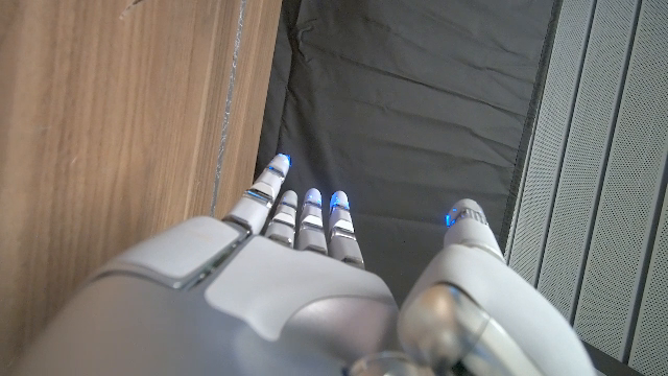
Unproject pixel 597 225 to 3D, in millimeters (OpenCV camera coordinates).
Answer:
(1239, 127, 1108)

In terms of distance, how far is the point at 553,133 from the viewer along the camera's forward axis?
1.32 m

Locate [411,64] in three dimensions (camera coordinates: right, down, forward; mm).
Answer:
(213, -353, 672)

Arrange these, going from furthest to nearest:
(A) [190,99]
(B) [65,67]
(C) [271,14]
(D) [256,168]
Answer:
(D) [256,168]
(C) [271,14]
(A) [190,99]
(B) [65,67]

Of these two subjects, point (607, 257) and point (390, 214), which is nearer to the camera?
point (390, 214)

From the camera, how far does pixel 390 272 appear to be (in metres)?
0.71

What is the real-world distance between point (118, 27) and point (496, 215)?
2.985ft

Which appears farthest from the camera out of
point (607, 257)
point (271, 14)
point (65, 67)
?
point (607, 257)

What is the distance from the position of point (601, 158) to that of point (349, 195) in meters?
1.37

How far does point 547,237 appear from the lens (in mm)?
1291

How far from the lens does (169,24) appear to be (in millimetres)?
197

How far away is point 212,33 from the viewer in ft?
0.89

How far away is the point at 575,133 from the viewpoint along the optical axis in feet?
4.18

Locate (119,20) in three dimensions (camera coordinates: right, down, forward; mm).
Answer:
(-141, -105, 150)

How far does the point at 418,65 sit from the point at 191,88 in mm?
629

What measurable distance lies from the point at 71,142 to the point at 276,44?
23.37 inches

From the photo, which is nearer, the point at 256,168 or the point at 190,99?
the point at 190,99

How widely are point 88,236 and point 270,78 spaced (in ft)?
1.85

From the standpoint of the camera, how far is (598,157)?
1.16m

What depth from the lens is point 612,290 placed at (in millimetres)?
1016

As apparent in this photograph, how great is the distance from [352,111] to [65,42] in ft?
1.91

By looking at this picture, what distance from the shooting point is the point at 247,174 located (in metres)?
0.55

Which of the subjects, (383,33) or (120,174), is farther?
(383,33)
